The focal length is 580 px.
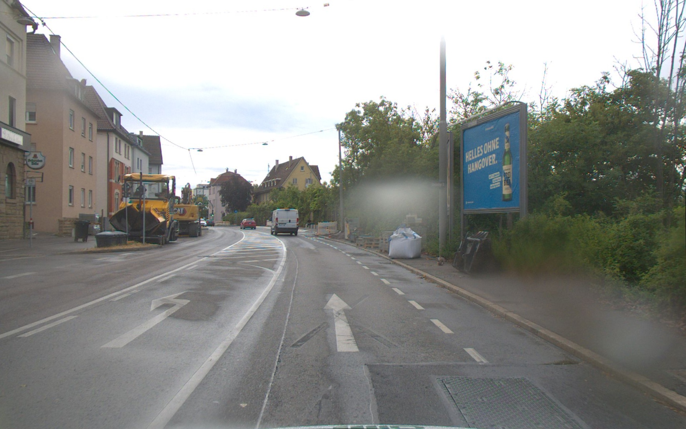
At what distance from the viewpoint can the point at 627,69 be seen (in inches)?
717

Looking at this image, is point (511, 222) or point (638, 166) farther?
point (638, 166)

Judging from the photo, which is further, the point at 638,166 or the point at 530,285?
the point at 638,166

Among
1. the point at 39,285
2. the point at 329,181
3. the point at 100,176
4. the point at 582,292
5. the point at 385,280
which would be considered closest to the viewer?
the point at 582,292

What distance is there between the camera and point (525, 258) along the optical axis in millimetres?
13440

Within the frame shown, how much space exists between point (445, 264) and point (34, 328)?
502 inches

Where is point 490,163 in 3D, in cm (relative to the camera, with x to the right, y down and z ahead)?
(431, -136, 1749)

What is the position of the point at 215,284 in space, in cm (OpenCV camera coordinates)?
(-298, 155, 1290)

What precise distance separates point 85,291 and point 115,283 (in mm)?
1309

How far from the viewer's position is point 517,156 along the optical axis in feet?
52.5

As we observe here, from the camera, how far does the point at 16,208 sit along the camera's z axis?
3285 centimetres

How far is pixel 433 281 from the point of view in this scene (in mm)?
14065

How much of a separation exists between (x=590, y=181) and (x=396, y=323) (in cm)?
1126

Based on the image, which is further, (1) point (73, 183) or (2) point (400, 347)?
(1) point (73, 183)

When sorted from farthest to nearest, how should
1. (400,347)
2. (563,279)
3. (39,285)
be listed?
1. (39,285)
2. (563,279)
3. (400,347)

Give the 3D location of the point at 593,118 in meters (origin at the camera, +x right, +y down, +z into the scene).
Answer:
(7.62, -2.76, 17.95)

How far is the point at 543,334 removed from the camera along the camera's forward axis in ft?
24.8

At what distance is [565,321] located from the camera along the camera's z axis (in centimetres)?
818

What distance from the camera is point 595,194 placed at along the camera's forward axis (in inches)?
670

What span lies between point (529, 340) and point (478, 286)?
485 centimetres

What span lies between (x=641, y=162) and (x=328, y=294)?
12.0 meters

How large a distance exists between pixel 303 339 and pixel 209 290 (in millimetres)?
5261

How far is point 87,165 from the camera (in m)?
48.4
